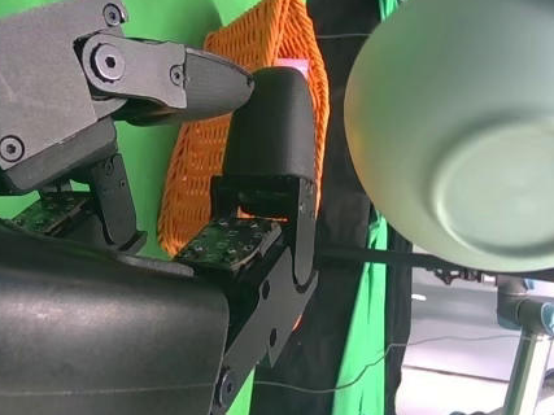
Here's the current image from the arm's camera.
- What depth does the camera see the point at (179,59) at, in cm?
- About 12.4 cm from the camera.
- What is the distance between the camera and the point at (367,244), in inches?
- Looks like 36.6 in.
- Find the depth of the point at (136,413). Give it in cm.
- It's about 8.5 cm away.
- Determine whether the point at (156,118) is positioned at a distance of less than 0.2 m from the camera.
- Yes.
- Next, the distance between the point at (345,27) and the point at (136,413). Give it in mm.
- About 1082 mm.
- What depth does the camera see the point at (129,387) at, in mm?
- Estimated at 83 mm.
